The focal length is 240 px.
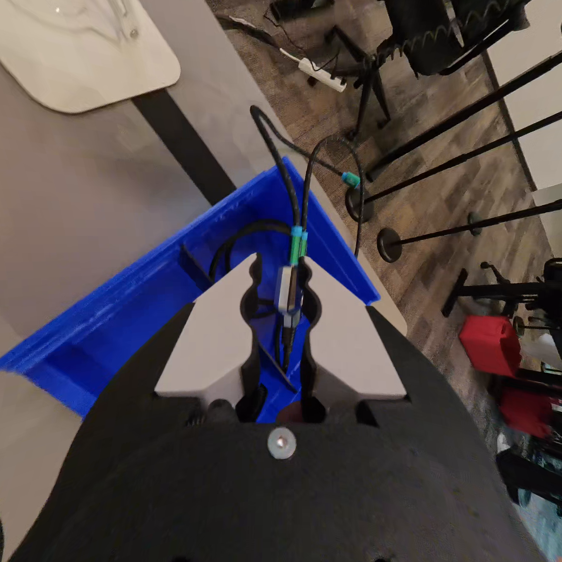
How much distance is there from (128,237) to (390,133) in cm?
210.6

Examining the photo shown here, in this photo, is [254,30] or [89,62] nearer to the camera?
[89,62]

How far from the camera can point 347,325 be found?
0.08 m

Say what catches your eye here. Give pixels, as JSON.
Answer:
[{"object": "blue bin", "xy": [121, 304]}, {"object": "silver switch", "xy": [287, 291]}, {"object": "coiled black cable", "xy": [225, 252]}]

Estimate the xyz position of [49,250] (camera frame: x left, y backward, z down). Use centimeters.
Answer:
(22.6, -23.0, -3.0)

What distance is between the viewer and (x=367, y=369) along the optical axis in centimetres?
6.9

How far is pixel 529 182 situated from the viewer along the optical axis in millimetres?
3295

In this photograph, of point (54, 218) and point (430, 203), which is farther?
point (430, 203)

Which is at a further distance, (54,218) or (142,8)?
(142,8)

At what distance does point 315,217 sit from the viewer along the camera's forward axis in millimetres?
286

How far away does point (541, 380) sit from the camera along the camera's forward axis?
2.03m

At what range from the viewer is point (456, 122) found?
4.274 ft

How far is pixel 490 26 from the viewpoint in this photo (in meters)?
1.14

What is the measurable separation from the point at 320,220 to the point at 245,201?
98mm

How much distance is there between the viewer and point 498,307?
248.7 centimetres

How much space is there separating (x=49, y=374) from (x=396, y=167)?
7.031 ft

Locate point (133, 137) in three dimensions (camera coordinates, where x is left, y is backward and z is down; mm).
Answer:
(172, -274, -167)

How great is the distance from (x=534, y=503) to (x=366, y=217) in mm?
3782
